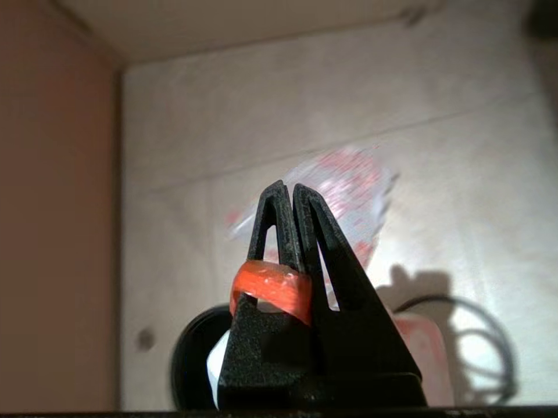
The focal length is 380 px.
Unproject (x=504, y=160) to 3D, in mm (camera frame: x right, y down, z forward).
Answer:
(483, -104, 821)

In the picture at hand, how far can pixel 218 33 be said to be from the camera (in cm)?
104.9

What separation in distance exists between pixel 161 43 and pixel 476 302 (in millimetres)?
1080

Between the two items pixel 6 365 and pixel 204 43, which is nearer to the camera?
pixel 6 365

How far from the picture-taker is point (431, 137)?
0.881 meters

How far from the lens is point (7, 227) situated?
0.795 meters

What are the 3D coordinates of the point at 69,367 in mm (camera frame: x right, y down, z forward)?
(-510, 386, 876)

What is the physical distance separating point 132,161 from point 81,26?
1.346 feet

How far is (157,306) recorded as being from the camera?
1049 mm

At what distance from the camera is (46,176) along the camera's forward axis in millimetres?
912

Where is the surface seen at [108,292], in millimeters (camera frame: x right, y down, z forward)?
(-489, 241, 1044)

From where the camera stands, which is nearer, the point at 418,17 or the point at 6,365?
the point at 6,365

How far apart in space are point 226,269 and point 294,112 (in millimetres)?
460

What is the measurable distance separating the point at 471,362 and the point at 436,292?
149mm

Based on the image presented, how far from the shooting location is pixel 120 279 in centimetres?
110.0

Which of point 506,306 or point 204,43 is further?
point 204,43

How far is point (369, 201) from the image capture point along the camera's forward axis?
2.925ft

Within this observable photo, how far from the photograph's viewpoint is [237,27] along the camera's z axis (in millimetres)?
1023

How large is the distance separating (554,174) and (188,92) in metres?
0.960

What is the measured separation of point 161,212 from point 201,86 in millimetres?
399

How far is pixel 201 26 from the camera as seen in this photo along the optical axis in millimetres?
1027
